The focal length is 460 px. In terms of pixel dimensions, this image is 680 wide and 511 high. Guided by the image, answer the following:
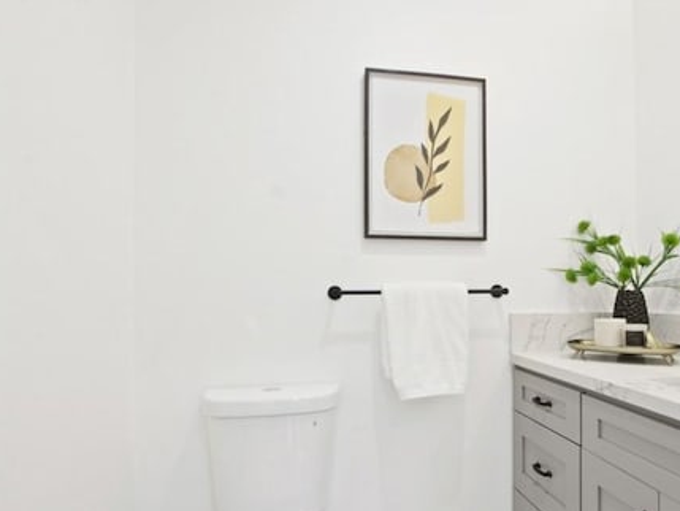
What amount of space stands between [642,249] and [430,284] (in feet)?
2.83

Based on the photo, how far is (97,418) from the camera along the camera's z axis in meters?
1.22

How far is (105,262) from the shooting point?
1.31 metres

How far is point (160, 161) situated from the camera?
1.52 m

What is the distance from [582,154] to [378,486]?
1.39 meters

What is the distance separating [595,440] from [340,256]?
92 centimetres

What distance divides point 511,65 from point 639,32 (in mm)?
537

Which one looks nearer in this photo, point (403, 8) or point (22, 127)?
point (22, 127)

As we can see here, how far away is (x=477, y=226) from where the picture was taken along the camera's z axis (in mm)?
1562

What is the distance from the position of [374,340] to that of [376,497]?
0.52m

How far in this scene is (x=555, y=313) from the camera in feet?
5.14

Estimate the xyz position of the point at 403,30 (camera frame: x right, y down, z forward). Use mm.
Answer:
(225, -760, 1612)

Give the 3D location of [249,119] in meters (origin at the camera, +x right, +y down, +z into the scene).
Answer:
(-0.28, -0.43, 1.55)

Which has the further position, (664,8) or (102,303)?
(664,8)

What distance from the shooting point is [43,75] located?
1.04 meters

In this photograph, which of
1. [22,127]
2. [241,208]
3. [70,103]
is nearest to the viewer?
[22,127]

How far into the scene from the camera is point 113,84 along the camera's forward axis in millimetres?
1390

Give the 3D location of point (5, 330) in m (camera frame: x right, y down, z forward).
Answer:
(-0.57, 0.13, 0.88)

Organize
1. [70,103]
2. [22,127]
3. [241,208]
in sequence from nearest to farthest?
[22,127] → [70,103] → [241,208]

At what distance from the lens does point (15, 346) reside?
0.90 metres

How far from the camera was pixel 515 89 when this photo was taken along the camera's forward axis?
1626 mm

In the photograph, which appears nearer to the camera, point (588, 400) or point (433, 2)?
point (588, 400)

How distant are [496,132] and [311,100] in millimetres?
649
